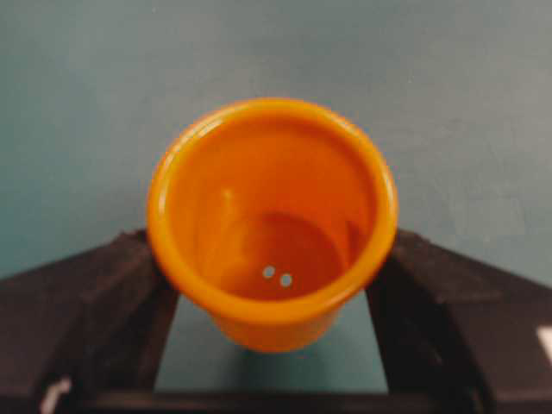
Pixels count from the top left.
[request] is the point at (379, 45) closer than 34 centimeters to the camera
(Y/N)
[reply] Y
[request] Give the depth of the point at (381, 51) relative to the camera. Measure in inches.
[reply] 8.0 inches
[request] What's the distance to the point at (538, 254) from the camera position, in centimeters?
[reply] 17.2 centimeters
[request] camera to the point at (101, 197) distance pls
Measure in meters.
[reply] 0.193 meters
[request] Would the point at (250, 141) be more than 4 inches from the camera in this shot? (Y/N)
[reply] Y
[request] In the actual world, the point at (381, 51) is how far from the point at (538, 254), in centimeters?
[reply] 9.0 centimeters
